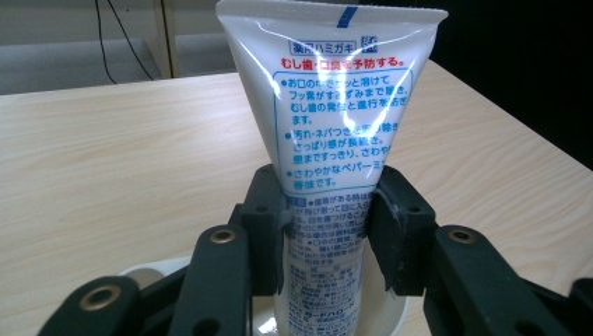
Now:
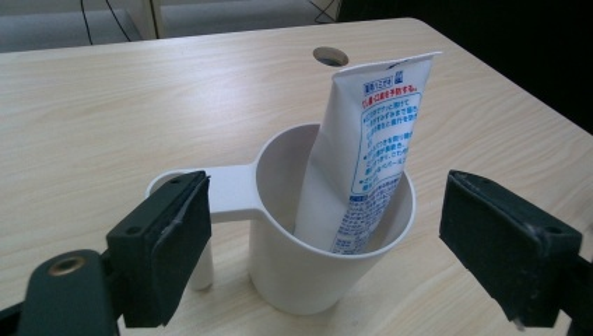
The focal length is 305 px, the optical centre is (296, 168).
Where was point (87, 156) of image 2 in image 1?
[75, 208]
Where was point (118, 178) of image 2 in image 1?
[104, 234]
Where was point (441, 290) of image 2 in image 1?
out of view
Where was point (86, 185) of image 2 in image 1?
[69, 242]
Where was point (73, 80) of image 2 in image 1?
[71, 123]
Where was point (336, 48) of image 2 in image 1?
hidden
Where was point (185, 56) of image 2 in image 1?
[187, 98]
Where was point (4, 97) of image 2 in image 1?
[0, 142]
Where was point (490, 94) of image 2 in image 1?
[502, 139]
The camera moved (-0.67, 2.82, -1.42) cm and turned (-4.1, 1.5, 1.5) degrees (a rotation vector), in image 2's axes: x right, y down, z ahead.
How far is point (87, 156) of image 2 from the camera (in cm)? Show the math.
In image 1: (75, 208)
Lens distortion: small
Corrected for the turn = (75, 208) rotated by (4.1, -1.5, -1.5) degrees = (65, 192)
Disparity in y = 192 - 156 = 36 px
Pixels from centre = 192 - 168 = 24 px
Depth = (focal length × move down - pixels from centre × move ahead) / disparity = (305 × 2.82 - 24 × (-1.42)) / 36 = (860.1 - (-34.08)) / 36 = 894.18 / 36 = 24.8 cm
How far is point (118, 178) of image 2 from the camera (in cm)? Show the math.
In image 1: (104, 234)
Lens distortion: small
Corrected for the turn = (104, 234) rotated by (4.1, -1.5, -1.5) degrees = (97, 217)
Disparity in y = 217 - 178 = 39 px
Pixels from centre = 217 - 168 = 49 px
Depth = (focal length × move down - pixels from centre × move ahead) / disparity = (305 × 2.82 - 49 × (-1.42)) / 39 = (860.1 - (-69.58)) / 39 = 929.68 / 39 = 23.8 cm
